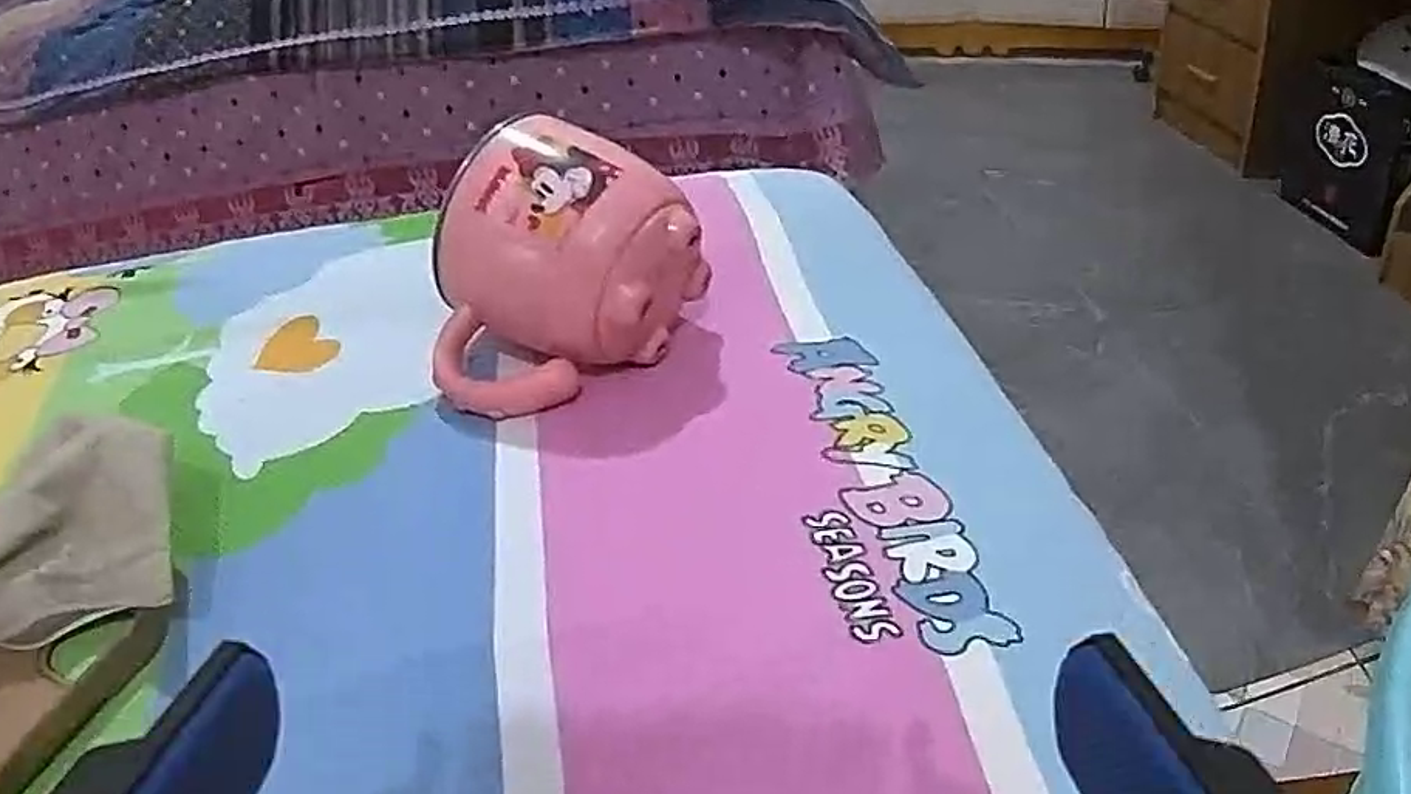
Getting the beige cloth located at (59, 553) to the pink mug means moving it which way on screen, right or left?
Right
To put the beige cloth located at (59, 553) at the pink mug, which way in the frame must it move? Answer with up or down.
Up
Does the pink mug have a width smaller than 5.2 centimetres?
Nope
